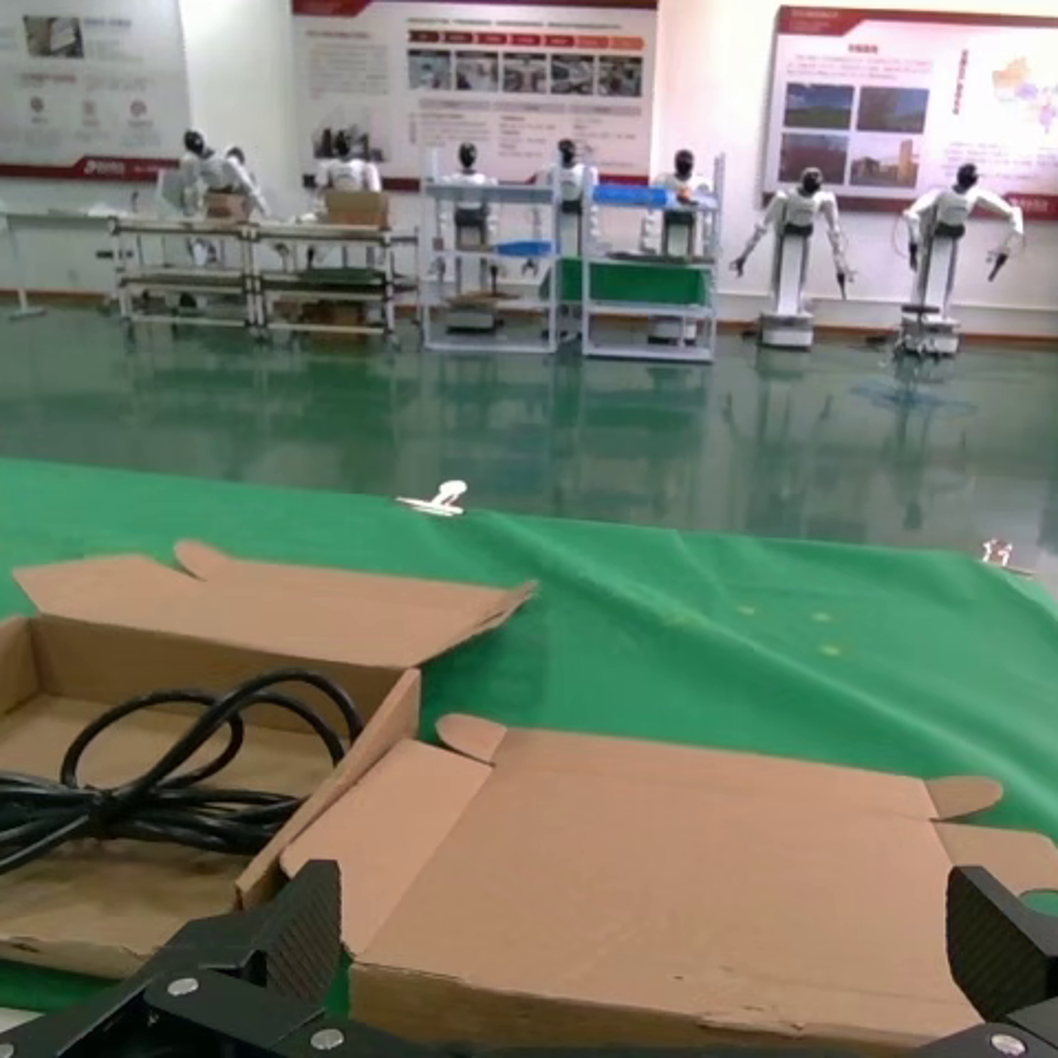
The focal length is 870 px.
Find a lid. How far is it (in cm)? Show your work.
Position in the image: (327, 616)
Opposite edges: (16, 571), (482, 631)
Span in pixels = sqrt((482 - 16)**2 + (631 - 571)**2) = 470 px
True span ~ 31.2 cm
Depth = focal length * true span / span in pixels = 870 * 31.2 / 470 = 57.8 cm
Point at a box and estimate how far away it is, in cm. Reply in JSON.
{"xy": [124, 627], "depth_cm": 51.1}
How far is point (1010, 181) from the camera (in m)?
5.486
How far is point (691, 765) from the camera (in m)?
0.488
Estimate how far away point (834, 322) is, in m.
5.834
